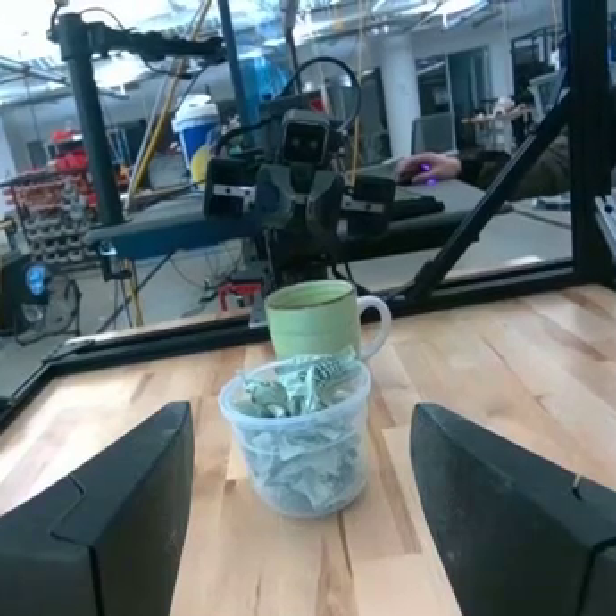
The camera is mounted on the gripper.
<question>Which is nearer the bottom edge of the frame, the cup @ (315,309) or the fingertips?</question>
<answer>The fingertips are closer to the bottom edge than the cup @ (315,309).</answer>
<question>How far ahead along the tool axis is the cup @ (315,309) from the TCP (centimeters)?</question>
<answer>32.3 centimeters more.</answer>
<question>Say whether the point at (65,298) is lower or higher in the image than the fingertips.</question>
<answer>The point at (65,298) is higher in the image.</answer>
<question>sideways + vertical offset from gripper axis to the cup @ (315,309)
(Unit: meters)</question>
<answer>You'd move 0.037 meters to the right and 0.080 meters down.</answer>
